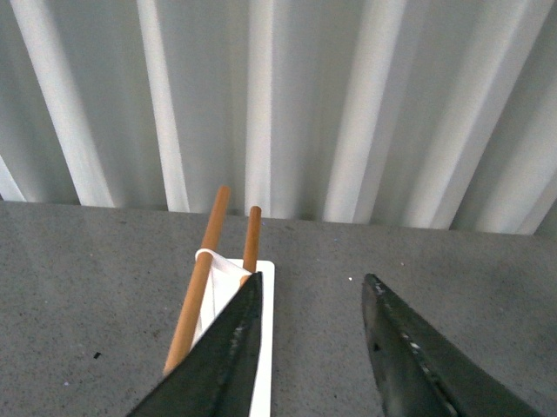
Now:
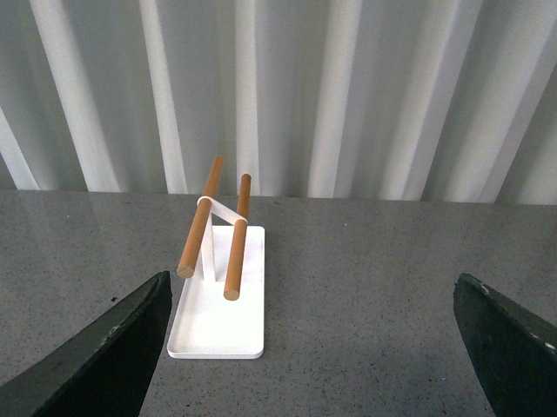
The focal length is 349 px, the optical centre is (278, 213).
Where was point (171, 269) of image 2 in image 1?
[166, 316]
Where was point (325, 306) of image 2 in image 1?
[342, 374]
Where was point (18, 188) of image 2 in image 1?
[4, 198]
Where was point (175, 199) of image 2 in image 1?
[175, 219]
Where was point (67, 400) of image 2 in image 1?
on the gripper
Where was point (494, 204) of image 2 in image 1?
[535, 237]
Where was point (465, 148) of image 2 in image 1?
[507, 174]
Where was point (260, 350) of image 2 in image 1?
out of view
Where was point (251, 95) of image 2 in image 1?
[264, 109]
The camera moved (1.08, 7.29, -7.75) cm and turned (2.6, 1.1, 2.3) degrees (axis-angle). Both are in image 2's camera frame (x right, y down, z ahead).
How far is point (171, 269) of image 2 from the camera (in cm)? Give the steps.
Match in image 1: (166, 316)
Lens distortion: small
Without the rotation = (166, 316) rotated by (-2.6, -1.1, -2.3) degrees = (161, 339)
Shift in y = 339 - 269 = 70 px
Pixels from centre = 339 - 213 = 126 px
Depth = (focal length × move down - pixels from centre × move ahead) / shift = (349 × 7.29 - 126 × (-7.75)) / 70 = (2544.21 - (-976.5)) / 70 = 3520.71 / 70 = 50.3 cm
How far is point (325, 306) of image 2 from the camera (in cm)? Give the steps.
Match in image 1: (342, 374)
Lens distortion: small
Without the rotation = (342, 374) rotated by (-2.6, -1.1, -2.3) degrees = (343, 390)
Shift in y = 390 - 306 = 84 px
Pixels from centre = 390 - 213 = 177 px
Depth = (focal length × move down - pixels from centre × move ahead) / shift = (349 × 7.29 - 177 × (-7.75)) / 84 = (2544.21 - (-1371.75)) / 84 = 3915.96 / 84 = 46.6 cm
